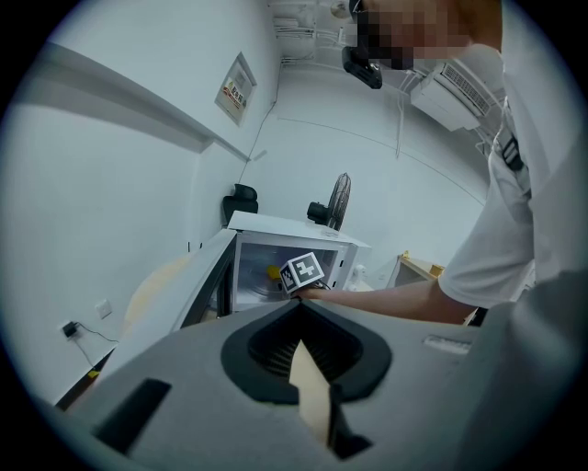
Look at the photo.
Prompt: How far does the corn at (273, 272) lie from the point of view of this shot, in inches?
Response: About 18.9 inches.

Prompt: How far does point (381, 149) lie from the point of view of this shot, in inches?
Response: About 57.8 inches.

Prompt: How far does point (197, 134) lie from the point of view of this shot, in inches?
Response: About 30.9 inches.

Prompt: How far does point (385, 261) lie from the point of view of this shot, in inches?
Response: About 69.1 inches.

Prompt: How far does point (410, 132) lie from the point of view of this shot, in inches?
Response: About 53.8 inches.

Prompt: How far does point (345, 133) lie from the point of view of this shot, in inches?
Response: About 57.8 inches.

